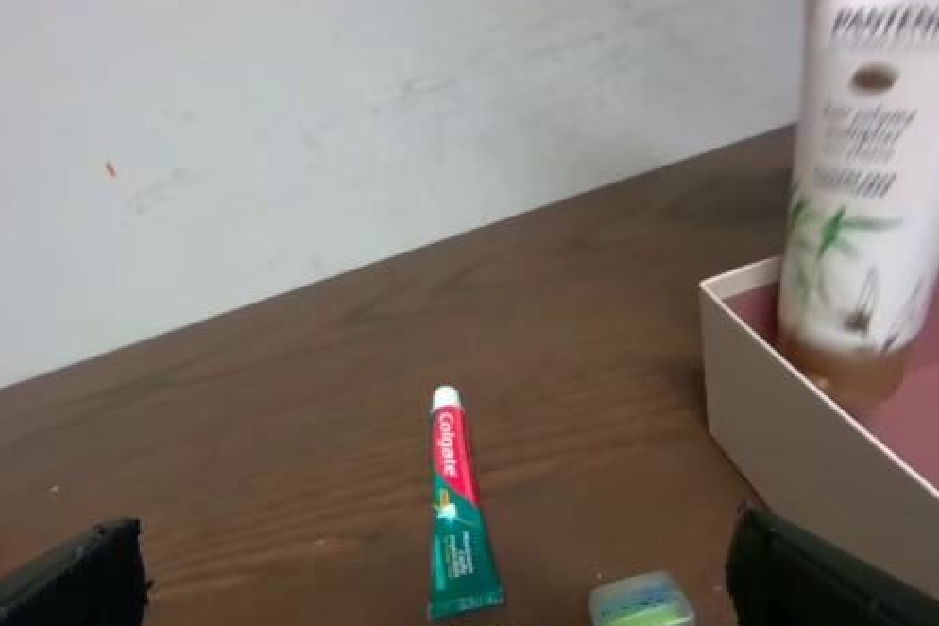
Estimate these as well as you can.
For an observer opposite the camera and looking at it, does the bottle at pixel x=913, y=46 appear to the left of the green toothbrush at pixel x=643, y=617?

yes

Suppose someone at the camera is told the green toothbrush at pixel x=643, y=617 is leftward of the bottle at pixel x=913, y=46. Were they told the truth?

yes

